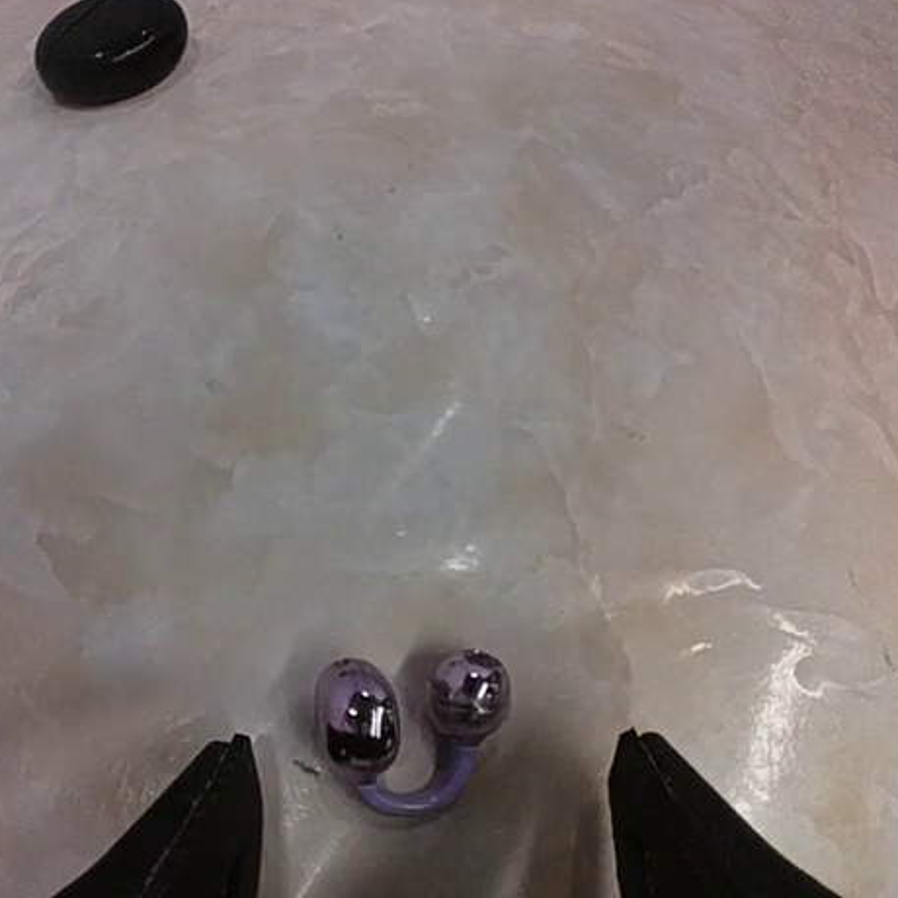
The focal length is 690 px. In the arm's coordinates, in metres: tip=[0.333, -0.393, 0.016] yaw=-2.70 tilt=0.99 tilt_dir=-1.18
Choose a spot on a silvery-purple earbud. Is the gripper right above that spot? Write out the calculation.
Silvery-purple earbud: pixel (469, 684)
Where the gripper would land: (431, 773)
Gap right in the picture ≈ 0.005 m
Gap up in the picture ≈ 0.013 m
Picture right, in the arm's axes = (cos(yaw), sin(yaw)) = (cos(-2.70), sin(-2.70)) = (-0.904, -0.427)
Picture up, in the arm's axes = (-sin(yaw), cos(yaw)) = (0.427, -0.904)
Move = gap right × picture right + gap up × picture up = 0.005 × (-0.904, -0.427) + 0.013 × (0.427, -0.904) = (0.001, -0.014) m
New position = tip + move = (0.333, -0.393) + (0.001, -0.014) = (0.334, -0.407) m
Distance to move = √(0.001² + (-0.014)²) = 0.014 m
Lined up (within 0.02 m)? 0.014 < 0.02, so yes
